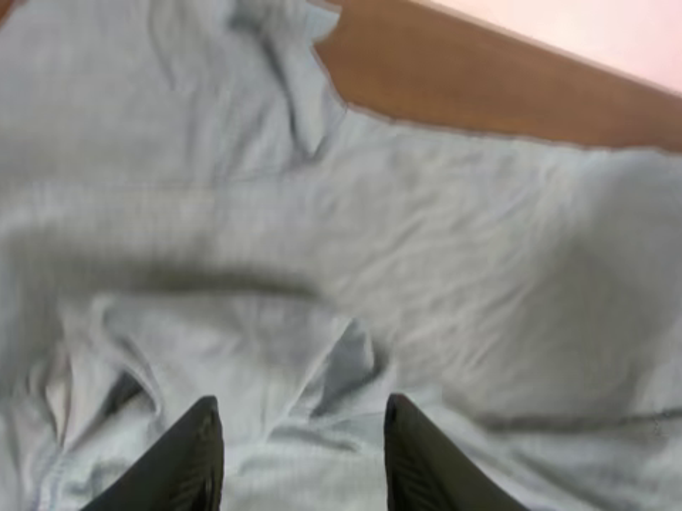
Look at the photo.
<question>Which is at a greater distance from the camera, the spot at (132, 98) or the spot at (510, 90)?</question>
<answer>The spot at (510, 90).</answer>
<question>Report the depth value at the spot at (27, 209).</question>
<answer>Approximately 19.5 centimeters.</answer>
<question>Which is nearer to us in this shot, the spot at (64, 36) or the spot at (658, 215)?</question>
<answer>The spot at (64, 36).</answer>
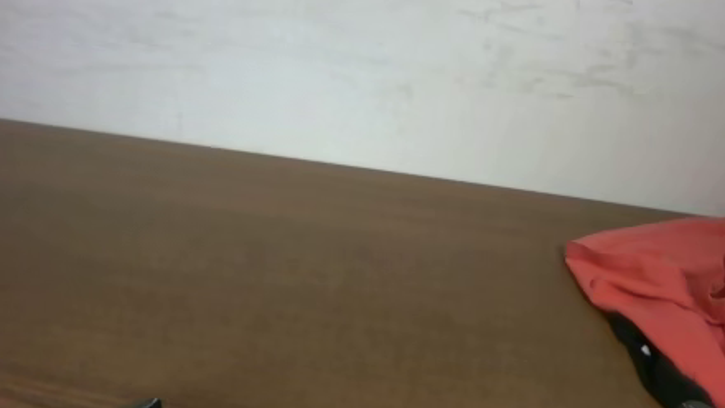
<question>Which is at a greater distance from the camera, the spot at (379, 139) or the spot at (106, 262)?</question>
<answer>The spot at (379, 139).</answer>
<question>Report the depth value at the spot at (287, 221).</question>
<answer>Approximately 51.5 centimeters.</answer>
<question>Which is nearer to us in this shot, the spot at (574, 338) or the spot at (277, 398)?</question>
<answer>The spot at (277, 398).</answer>
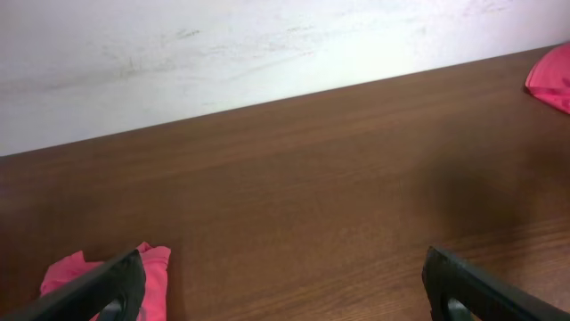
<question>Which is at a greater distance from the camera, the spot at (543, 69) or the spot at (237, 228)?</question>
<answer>The spot at (543, 69).</answer>
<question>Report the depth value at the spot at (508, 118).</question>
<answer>Approximately 53.4 centimeters.</answer>
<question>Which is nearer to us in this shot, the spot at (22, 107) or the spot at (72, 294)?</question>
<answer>The spot at (72, 294).</answer>
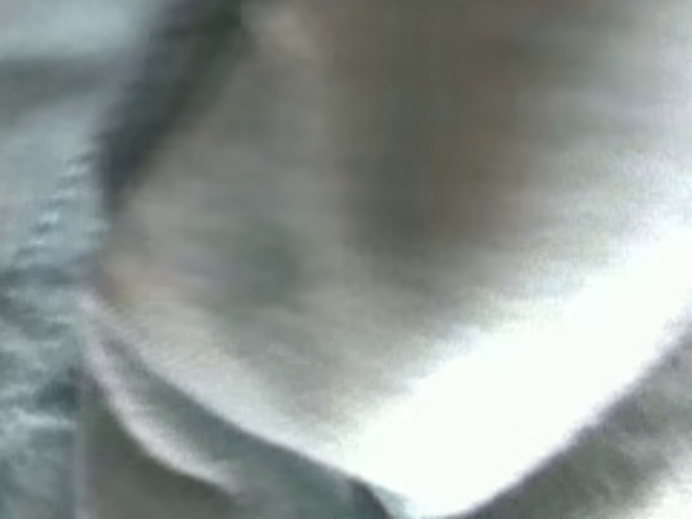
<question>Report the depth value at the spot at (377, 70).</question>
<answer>Approximately 8.1 centimeters.</answer>
